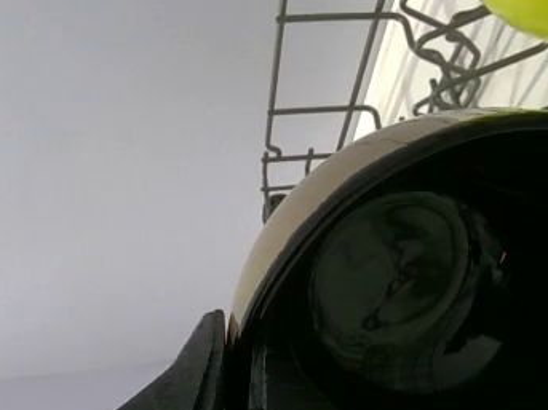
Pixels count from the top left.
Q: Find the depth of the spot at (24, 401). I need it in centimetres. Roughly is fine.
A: The camera is 93 cm from the spot at (24, 401).
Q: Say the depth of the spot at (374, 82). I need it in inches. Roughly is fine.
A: 19 in.
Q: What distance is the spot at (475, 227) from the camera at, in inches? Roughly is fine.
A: Somewhere near 7 in.
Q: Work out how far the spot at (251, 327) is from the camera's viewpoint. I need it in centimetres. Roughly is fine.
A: Roughly 12 cm.
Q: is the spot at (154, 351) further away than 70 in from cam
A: no
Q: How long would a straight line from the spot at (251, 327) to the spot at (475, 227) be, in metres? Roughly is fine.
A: roughly 0.09 m
